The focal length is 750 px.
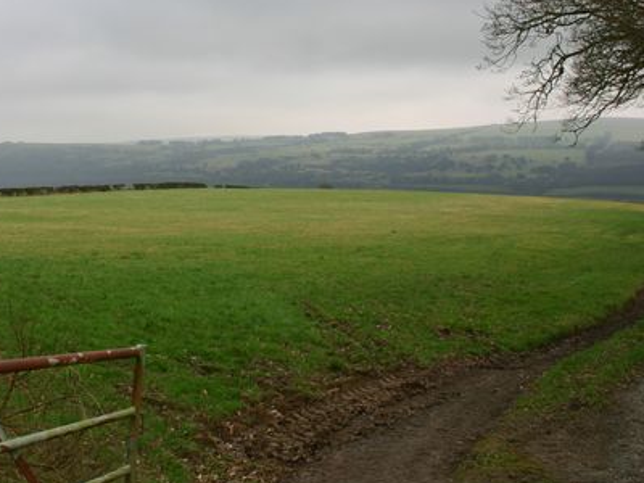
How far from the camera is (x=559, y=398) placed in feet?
48.5

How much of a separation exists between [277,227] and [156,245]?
1324 cm

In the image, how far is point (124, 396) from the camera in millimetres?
11950

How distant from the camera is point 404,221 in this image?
53.1 meters

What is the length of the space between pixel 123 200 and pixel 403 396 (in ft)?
192

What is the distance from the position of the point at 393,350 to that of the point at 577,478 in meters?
7.51

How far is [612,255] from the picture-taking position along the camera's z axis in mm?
41049

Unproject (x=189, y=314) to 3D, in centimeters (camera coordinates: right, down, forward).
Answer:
(-313, 172, 1748)

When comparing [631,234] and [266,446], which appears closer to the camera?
[266,446]

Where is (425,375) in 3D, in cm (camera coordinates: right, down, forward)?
(208, 279, 1633)

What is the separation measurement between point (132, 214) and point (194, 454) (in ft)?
145

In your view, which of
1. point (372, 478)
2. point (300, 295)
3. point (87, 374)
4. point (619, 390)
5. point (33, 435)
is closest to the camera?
point (33, 435)

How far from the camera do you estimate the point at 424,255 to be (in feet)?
108

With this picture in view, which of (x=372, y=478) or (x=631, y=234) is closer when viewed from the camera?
(x=372, y=478)

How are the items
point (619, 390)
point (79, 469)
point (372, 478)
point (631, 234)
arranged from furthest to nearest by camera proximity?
point (631, 234) → point (619, 390) → point (372, 478) → point (79, 469)

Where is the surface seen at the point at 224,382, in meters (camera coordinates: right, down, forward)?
(-1.76, 2.51, 13.45)

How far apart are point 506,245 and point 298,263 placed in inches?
615

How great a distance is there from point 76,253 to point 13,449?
24162 millimetres

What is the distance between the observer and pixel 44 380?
6.65m

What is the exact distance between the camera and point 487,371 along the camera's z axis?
17502 mm

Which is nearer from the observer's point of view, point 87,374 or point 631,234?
point 87,374

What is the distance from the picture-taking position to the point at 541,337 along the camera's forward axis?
69.6ft

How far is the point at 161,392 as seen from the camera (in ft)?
40.4
